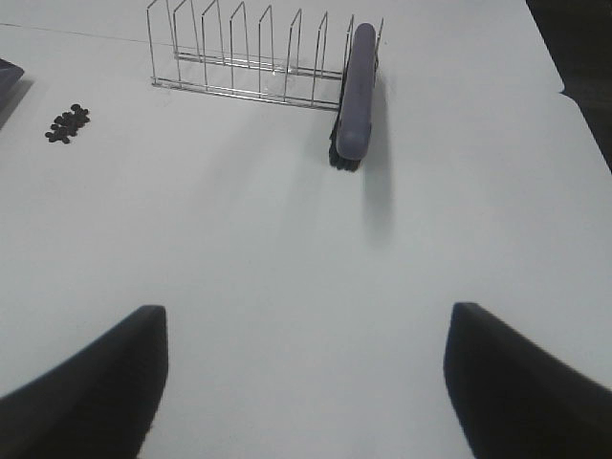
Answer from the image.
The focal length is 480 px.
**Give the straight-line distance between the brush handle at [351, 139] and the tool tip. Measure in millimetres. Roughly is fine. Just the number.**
302

